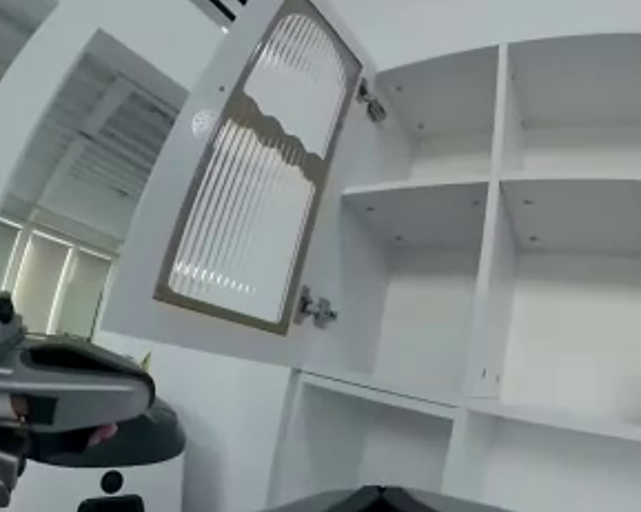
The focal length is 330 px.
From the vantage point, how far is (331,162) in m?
0.592

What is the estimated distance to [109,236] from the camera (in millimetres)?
4950

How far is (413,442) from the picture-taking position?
56.8 centimetres

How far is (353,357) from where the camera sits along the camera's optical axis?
0.626 metres

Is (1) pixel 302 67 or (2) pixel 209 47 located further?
(2) pixel 209 47

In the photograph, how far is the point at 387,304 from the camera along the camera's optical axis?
721mm

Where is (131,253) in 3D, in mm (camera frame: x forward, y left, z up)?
(350, 201, 8)

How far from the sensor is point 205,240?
41.7 centimetres

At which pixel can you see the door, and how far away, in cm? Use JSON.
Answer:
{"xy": [253, 169], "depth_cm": 47.5}

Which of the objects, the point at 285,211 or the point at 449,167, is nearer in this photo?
the point at 285,211

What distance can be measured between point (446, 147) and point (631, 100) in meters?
0.421

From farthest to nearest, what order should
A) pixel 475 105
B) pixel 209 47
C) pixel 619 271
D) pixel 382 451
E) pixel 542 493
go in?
pixel 209 47 > pixel 475 105 > pixel 382 451 > pixel 619 271 > pixel 542 493

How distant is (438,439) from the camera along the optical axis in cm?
53.9

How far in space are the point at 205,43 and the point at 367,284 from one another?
165.5 centimetres

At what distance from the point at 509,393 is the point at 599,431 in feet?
0.883

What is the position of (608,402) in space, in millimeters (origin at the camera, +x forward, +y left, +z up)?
(384, -466, -220)

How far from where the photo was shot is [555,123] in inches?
24.59

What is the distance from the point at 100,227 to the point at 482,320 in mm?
5361
